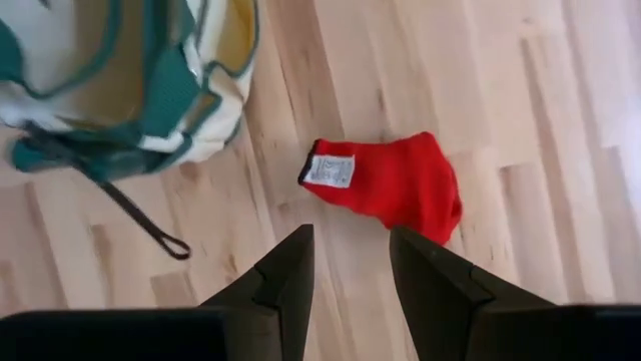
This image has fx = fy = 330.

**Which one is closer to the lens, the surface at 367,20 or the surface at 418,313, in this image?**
the surface at 418,313

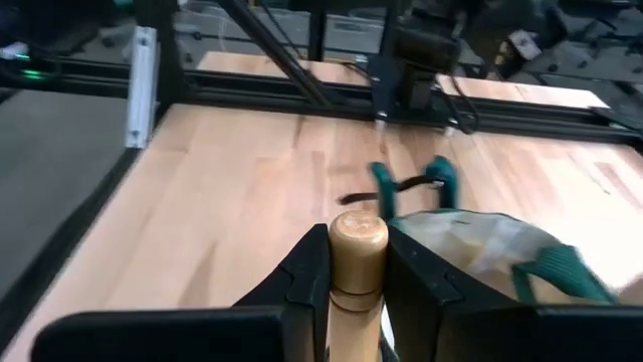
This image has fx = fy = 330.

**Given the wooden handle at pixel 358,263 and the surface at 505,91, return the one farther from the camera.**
the surface at 505,91

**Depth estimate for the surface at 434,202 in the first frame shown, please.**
9.8 in

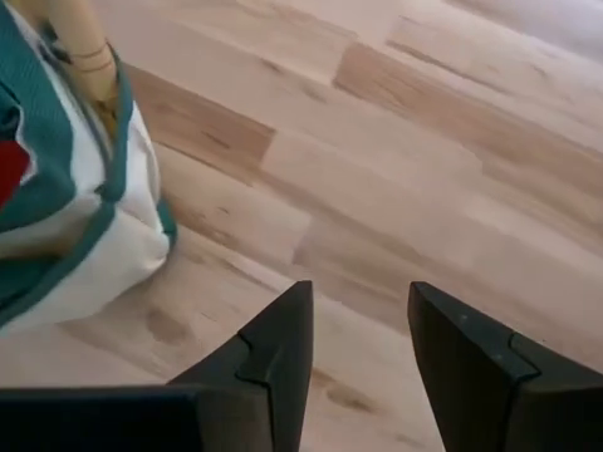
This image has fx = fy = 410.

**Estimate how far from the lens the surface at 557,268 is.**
9.8 in

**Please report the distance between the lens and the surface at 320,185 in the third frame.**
10.9 in

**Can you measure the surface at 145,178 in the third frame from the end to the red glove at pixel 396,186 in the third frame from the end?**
9.4 in

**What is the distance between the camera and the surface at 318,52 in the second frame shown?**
58.5 in

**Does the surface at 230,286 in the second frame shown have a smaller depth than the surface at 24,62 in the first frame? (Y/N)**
N

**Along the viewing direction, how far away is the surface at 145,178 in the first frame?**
12.3 in

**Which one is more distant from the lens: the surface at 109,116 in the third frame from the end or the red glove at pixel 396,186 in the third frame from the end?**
the red glove at pixel 396,186 in the third frame from the end

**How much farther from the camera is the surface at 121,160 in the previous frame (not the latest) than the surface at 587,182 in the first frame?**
3.2 in

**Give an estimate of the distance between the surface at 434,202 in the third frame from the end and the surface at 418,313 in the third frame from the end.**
6.9 in

